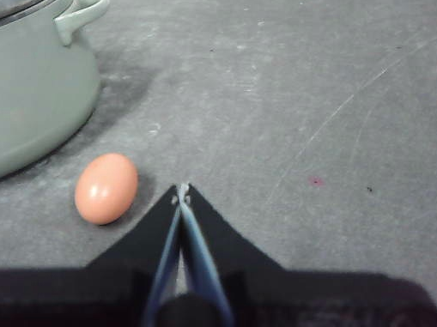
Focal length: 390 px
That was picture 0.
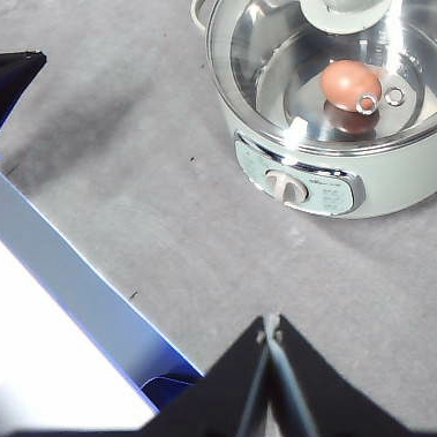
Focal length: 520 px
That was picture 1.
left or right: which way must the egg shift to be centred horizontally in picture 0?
Right.
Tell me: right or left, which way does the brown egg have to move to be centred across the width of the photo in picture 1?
Left.
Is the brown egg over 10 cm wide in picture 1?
Nope.
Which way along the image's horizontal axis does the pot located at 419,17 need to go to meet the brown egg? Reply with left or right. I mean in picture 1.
Left.
